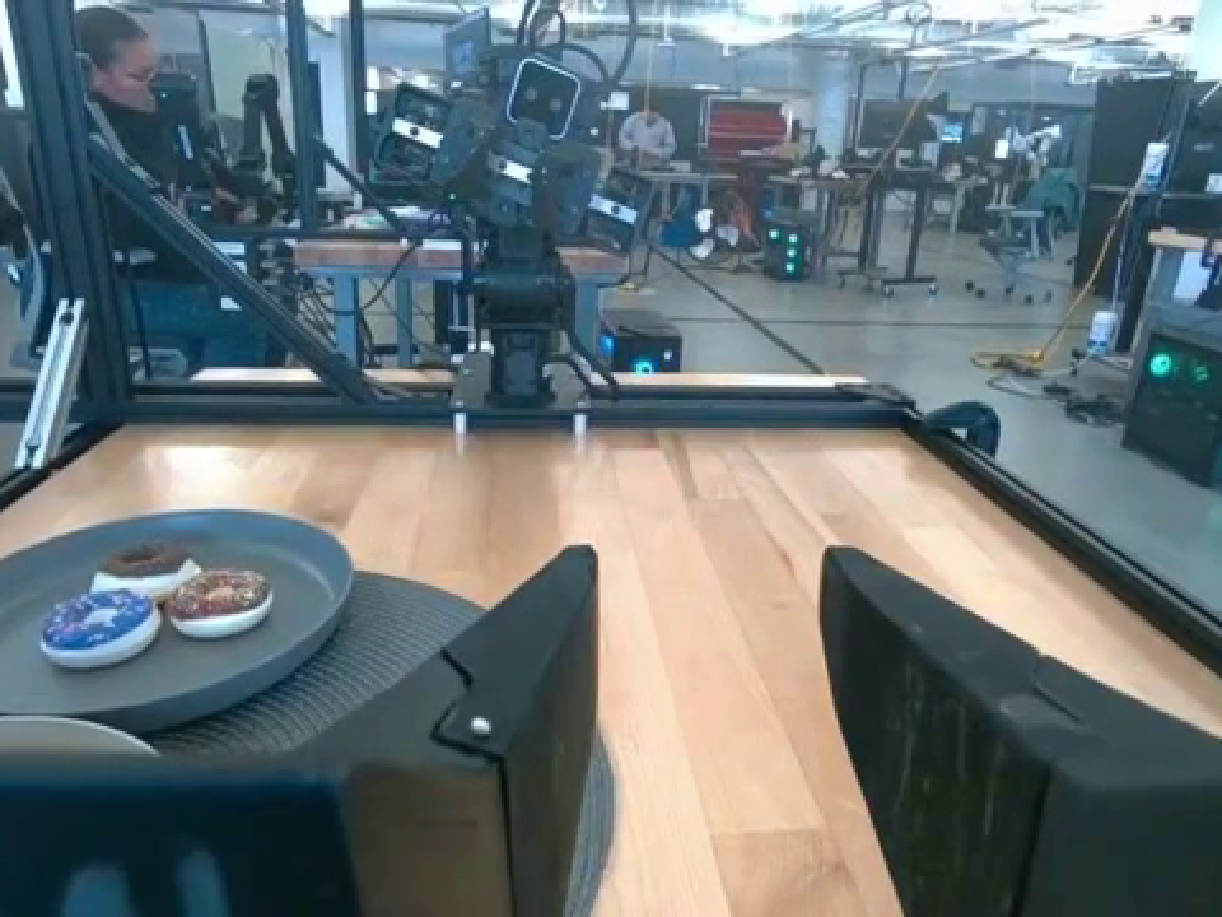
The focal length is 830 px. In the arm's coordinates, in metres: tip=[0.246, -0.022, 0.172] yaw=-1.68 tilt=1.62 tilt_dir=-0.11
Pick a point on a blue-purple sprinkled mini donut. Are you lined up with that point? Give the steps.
Blue-purple sprinkled mini donut: at (100, 627)
Going straight down, the gripper lands: below the picture
Gap right in the picture ~ -0.247 m
Gap up in the picture ~ 0.246 m
Picture right, in the arm's axes = (cos(yaw), sin(yaw)) = (cos(-1.68), sin(-1.68)) = (-0.109, -0.994)
Picture up, in the arm's axes = (-sin(yaw), cos(yaw)) = (0.994, -0.109)
Move = gap right * picture right + gap up * picture up = -0.247 * (-0.109, -0.994) + 0.246 * (0.994, -0.109) = (0.271, 0.219) m
Target = tip + move = (0.246, -0.022) + (0.271, 0.219) = (0.517, 0.197) m
Distance to move = sqrt(0.271**2 + 0.219**2) = 0.348 m
Lined up (within 0.02 m)? 0.348 >= 0.02, so no
